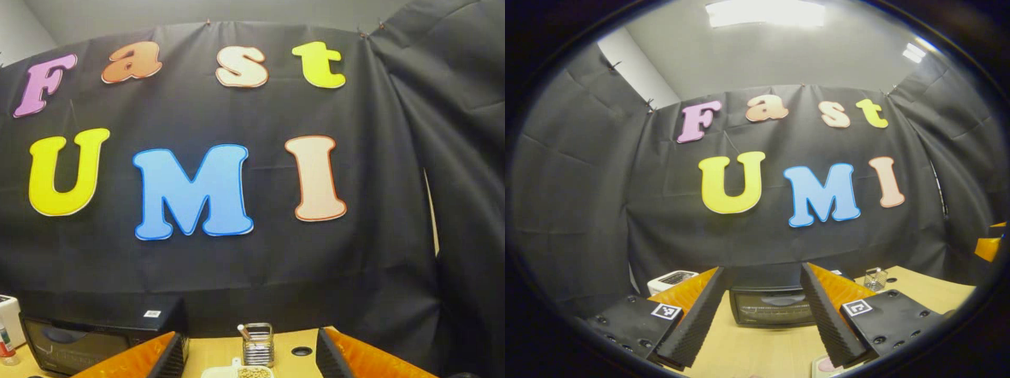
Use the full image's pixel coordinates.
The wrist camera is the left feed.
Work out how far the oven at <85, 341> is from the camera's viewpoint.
~14.6 inches
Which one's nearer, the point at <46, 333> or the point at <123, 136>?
the point at <46, 333>
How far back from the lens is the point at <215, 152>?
~33.3 inches
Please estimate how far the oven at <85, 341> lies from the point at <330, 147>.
~36.1 inches
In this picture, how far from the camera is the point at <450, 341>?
~23.5 inches
